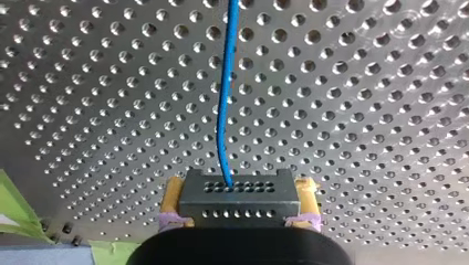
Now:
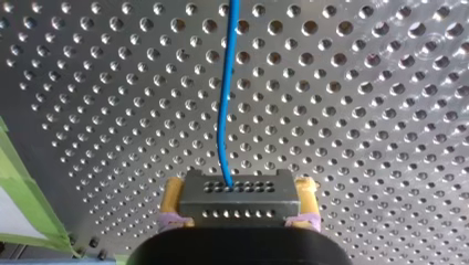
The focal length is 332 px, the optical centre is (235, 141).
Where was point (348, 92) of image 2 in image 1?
[324, 71]
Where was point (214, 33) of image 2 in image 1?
[183, 6]
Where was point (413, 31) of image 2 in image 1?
[388, 7]
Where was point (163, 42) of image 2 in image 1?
[128, 15]
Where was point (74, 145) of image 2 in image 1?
[39, 126]
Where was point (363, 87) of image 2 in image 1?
[339, 67]
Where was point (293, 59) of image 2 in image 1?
[267, 35]
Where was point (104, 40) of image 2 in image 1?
[65, 12]
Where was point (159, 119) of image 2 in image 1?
[129, 99]
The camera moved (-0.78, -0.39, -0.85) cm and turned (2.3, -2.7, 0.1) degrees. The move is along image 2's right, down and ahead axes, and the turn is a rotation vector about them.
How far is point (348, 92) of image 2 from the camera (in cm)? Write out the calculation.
In image 1: (324, 71)
Lens distortion: small
Without the rotation = (324, 71) rotated by (-2.3, 2.7, -0.1) degrees = (340, 84)
Disparity in x = 340 − 348 = -8 px, too small to triangulate
Depth ≈ 22.2 cm
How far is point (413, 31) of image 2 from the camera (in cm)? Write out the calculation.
In image 1: (388, 7)
Lens distortion: small
Without the rotation = (388, 7) rotated by (-2.3, 2.7, -0.1) degrees = (405, 19)
Disparity in y = 19 − 31 = -12 px
Pixels from centre = 19 − 141 = -122 px
Depth = (focal length × move down − pixels from centre × move ahead) ÷ disparity = (332 × (-0.39) − (-122) × (-0.85)) ÷ (-12) = (-129.48 − 103.7) ÷ (-12) = -233.18 ÷ (-12) = 19.4 cm
